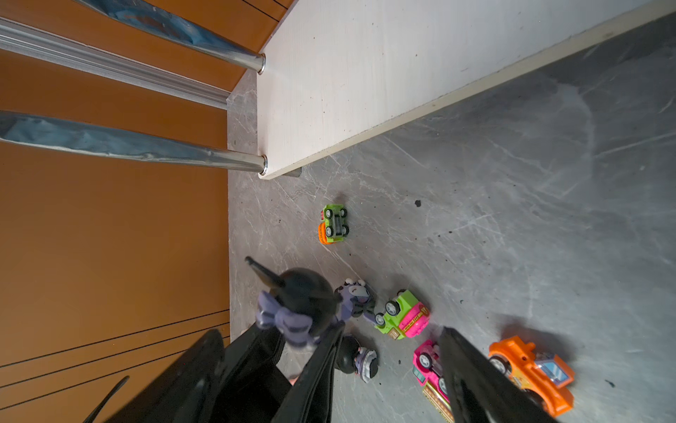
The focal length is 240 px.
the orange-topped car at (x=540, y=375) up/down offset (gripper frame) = down 7.2cm
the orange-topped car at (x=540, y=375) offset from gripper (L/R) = right 13.7cm
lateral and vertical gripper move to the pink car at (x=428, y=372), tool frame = right 8.6cm, down 12.4cm
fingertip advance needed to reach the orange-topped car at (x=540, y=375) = 2.7cm
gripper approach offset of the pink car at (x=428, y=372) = 5.9cm
